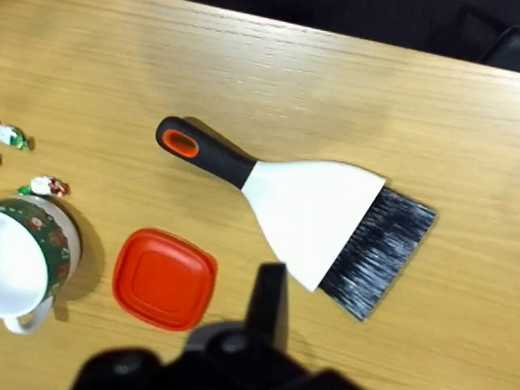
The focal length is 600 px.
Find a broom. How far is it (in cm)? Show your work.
Location: (314, 204)
Edges: (164, 118), (402, 269)
Size in the image = sqrt((402 - 164)**2 + (269 - 118)**2) = 282 px
Physical size ~ 29.6 cm
Depth = focal length * physical size / size in the image = 600 * 29.6 / 282 = 63.0 cm
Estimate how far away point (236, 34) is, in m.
0.592
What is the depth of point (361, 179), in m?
0.616
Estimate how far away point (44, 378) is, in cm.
76.6
